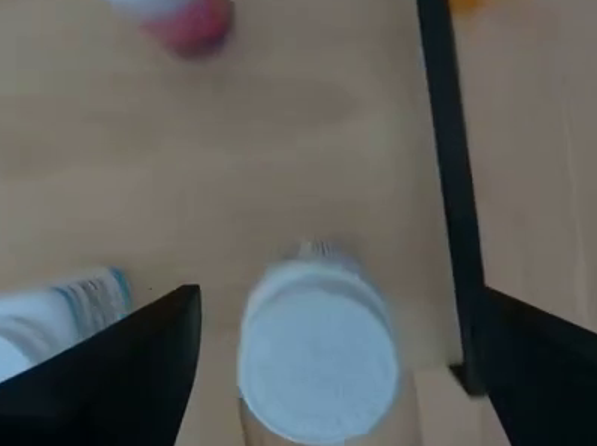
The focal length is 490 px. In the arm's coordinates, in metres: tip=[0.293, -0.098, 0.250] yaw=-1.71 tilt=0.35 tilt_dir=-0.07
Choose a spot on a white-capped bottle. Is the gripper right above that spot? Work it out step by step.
White-capped bottle: at (316, 358)
Going straight down, the gripper lands at: (339, 298)
Offset right in the picture ≈ -0.007 m
Offset up in the picture ≈ -0.017 m
Picture right, in the arm's axes = (cos(yaw), sin(yaw)) = (cos(-1.71), sin(-1.71)) = (-0.139, -0.990)
Picture up, in the arm's axes = (-sin(yaw), cos(yaw)) = (0.990, -0.139)
Move = offset right × picture right + offset up × picture up = -0.007 × (-0.139, -0.990) + (-0.017) × (0.990, -0.139) = (-0.016, 0.009) m
New position = tip + move = (0.293, -0.098) + (-0.016, 0.009) = (0.277, -0.089) m
Distance to move = √((-0.016)² + 0.009²) = 0.018 m
Lined up (within 0.02 m)? 0.018 < 0.02, so yes
